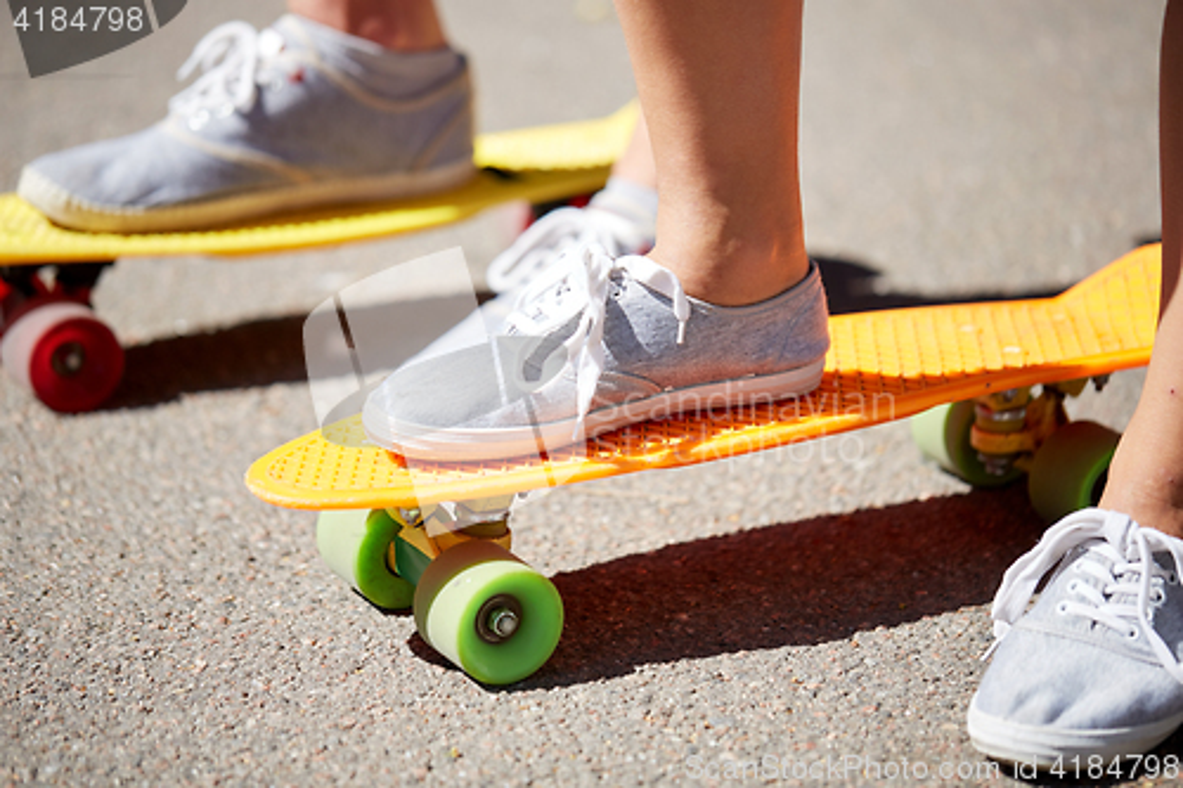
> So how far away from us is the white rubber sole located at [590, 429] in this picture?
89cm.
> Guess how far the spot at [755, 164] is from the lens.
88cm.
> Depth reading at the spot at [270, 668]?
87cm.
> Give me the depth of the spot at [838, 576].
95cm.
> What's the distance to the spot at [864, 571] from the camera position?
95cm.
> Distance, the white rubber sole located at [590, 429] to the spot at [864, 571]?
19cm.
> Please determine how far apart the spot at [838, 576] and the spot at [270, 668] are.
32cm.
